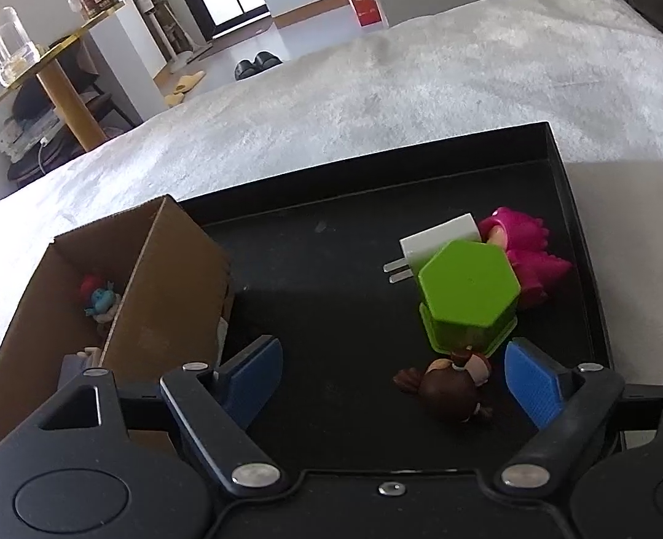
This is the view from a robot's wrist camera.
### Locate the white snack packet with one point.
I can't find the white snack packet in this picture.

### At which pixel can you see the cardboard box, and how far away, in cm?
column 171, row 284, 26.9 cm

### Give the pixel coordinates of the black tray.
column 583, row 247

### how far the green hexagonal box seen at column 469, row 299 from the surface at column 451, row 415
Give it in cm. Tell me briefly.
approx 5.7 cm

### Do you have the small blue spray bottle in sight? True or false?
False

### what depth is the surface at column 279, row 264 at
Give it in cm. Answer in a sentence.
I'd say 34.8 cm.

